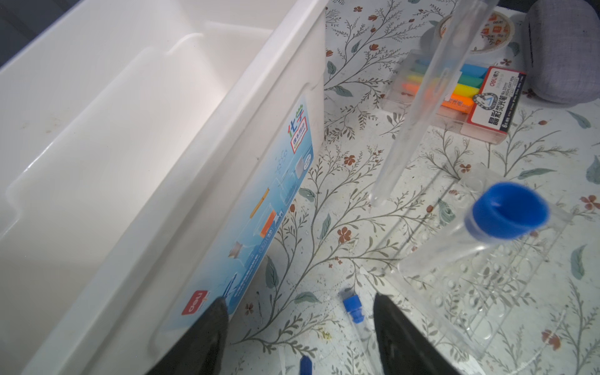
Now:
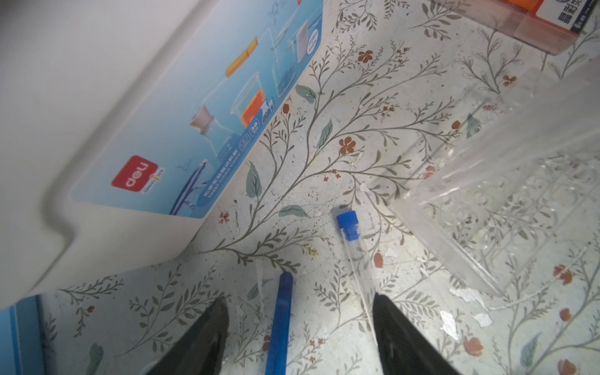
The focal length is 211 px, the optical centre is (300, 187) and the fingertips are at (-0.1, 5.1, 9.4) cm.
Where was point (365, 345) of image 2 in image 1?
out of view
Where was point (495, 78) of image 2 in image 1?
[453, 167]
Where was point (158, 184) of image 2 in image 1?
[206, 302]
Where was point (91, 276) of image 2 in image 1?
out of view
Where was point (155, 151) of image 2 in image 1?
[206, 283]
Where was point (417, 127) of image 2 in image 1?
[399, 214]
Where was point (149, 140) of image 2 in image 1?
[204, 278]
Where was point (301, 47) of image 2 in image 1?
[299, 169]
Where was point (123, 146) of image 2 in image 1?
[189, 290]
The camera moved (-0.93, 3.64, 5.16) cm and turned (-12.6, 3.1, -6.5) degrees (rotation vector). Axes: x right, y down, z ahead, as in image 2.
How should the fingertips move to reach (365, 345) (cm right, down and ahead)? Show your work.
In image 1: out of view, so can't triangulate
Estimated depth ≈ 15.4 cm
Right of the camera ≈ 4.7 cm
Down from the camera ≈ 10.8 cm
Offset = (right, down, depth) - fingertips = (4.7, 10.8, 15.4) - (-0.1, 5.1, 9.4) = (4.8, 5.7, 6.0) cm
Between the fingers? no
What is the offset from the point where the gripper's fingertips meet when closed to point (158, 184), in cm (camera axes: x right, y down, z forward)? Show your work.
In image 1: (206, 302)
Lens distortion: small, but non-square pixels can throw off triangulation
Estimated depth ≈ 11.0 cm
Right of the camera = (x - centre x) · depth / focal length = (158 - 300) · 11.0 / 211 = -7.4 cm
Down from the camera = (y - centre y) · depth / focal length = (184 - 187) · 11.0 / 211 = -0.2 cm
Offset = (right, down, depth) - fingertips = (-7.4, -0.2, 11.0) - (-0.1, 5.1, 9.4) = (-7.3, -5.3, 1.6) cm
Between the fingers? no
